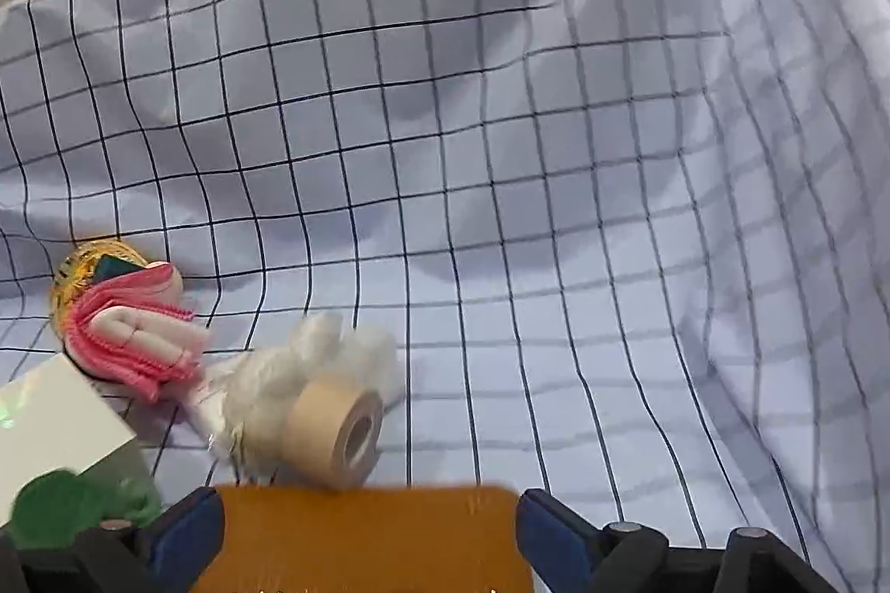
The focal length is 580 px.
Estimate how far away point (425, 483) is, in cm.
28.4
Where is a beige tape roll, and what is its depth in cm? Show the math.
Pixel: (332, 424)
Edges: (315, 482), (351, 383)
Span in pixels = sqrt((351 - 315)**2 + (482 - 383)**2) = 105 px
Real span ~ 4.6 cm
Depth = focal length * real span / span in pixels = 580 * 4.6 / 105 = 25.4 cm
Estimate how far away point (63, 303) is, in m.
0.342
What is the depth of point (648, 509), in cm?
24.7
